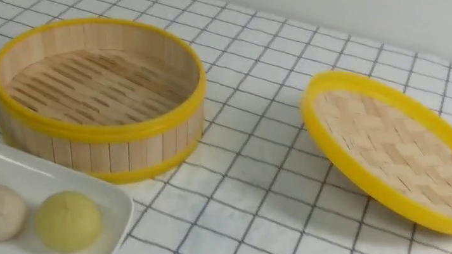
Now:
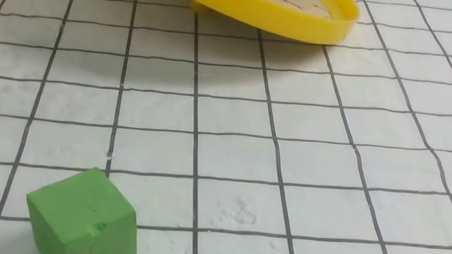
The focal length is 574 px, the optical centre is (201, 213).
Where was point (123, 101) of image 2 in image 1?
[301, 242]
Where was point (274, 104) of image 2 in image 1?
out of view
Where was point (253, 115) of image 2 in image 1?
out of view
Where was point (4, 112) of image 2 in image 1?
[227, 233]
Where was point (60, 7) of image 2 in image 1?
[280, 156]
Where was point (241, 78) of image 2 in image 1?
[391, 244]
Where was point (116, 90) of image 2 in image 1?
[299, 232]
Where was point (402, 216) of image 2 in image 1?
out of view
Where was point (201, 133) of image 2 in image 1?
out of view
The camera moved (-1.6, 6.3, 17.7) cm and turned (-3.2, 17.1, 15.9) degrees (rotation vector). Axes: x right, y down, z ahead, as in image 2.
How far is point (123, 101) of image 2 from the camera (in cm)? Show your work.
Match in image 1: (301, 242)
Lens distortion: small
Without the rotation = (301, 242) rotated by (3.2, -17.1, -15.9) degrees = (130, 205)
Parallax in y = 205 - 101 = 104 px
Pixels from centre = 205 - 213 = -8 px
Depth = (focal length × move down - pixels from centre × move ahead) / parallax = (574 × 6.3 - (-8) × 17.7) / 104 = (3616.2 - (-141.6)) / 104 = 3757.8 / 104 = 36.1 cm
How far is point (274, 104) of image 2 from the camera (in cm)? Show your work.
Match in image 1: out of view, so can't triangulate
Estimated depth ≈ 37.3 cm
